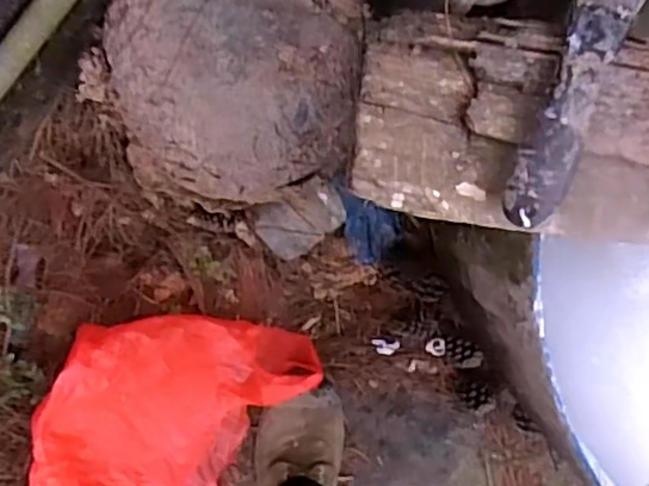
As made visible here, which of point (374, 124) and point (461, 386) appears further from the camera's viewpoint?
point (461, 386)

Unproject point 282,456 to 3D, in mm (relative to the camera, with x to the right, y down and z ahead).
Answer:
(-51, 257, 899)

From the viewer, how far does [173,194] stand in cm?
83.8

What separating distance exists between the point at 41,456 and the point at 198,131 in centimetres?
40.9

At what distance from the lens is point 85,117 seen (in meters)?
0.841

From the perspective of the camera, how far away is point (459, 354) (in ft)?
3.035

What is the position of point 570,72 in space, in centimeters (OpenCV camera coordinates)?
(12.1, -8.4, 36.4)

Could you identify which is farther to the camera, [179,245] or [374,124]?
[179,245]

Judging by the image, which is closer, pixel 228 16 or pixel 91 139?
pixel 228 16

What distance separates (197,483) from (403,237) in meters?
0.399

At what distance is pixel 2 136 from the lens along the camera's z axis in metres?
0.783

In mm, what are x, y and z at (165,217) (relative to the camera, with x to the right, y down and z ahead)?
(-180, -29, 846)

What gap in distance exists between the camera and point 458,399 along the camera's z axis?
3.116 ft

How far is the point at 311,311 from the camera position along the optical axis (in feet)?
3.020

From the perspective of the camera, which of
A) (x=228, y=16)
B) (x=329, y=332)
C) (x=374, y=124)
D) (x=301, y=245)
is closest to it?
(x=374, y=124)

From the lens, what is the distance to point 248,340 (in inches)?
35.54

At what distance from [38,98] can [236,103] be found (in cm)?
25.5

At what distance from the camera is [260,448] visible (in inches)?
36.24

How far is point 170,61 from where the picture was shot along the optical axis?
0.667 metres

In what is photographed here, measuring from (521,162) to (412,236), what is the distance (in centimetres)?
50.3

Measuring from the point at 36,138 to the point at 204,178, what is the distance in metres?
0.238

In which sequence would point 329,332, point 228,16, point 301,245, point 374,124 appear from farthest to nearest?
1. point 329,332
2. point 301,245
3. point 228,16
4. point 374,124

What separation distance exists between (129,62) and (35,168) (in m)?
0.250
